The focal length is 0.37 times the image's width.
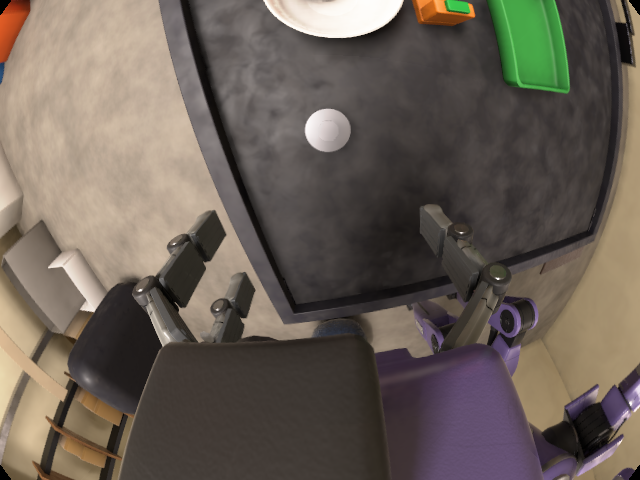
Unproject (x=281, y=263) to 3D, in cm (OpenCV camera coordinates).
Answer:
(-6.2, 3.8, 37.6)

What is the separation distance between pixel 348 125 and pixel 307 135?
0.049 metres

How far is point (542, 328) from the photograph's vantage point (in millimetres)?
1378

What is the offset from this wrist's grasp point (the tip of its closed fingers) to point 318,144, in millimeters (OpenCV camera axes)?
(-5, -109, 105)

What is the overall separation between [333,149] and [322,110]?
48 mm

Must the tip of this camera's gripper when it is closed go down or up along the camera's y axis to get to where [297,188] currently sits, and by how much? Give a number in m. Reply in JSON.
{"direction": "up", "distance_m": 0.066}

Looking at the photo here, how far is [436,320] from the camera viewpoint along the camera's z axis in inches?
22.96

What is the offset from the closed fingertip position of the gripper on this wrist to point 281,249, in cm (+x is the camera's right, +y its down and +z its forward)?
(-6.3, 1.7, 20.6)

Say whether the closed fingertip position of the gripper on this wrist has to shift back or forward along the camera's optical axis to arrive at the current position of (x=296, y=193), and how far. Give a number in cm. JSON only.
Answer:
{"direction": "forward", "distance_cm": 15.4}

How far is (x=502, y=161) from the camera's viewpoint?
271 mm

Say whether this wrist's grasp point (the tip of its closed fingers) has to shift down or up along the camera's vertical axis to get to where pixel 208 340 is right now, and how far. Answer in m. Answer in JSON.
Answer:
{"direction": "down", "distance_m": 0.017}

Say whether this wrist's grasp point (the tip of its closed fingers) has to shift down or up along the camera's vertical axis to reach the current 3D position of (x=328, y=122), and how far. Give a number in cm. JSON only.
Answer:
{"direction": "up", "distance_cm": 12.9}

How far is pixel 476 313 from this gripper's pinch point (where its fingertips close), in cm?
10.4

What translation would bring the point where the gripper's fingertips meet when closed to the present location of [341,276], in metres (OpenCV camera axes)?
(0.033, 0.063, 0.238)

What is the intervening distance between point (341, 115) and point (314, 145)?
0.048 metres

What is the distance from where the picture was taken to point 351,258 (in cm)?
37.0

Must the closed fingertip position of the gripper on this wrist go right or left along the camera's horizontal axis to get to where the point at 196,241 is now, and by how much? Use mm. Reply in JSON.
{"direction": "left", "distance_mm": 72}

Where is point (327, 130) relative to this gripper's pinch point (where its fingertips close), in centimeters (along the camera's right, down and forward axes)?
(0.5, -12.1, 9.2)

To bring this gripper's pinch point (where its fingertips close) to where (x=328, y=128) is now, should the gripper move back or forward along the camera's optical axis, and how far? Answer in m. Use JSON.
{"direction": "forward", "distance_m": 0.091}

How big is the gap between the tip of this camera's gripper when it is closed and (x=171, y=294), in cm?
9.9
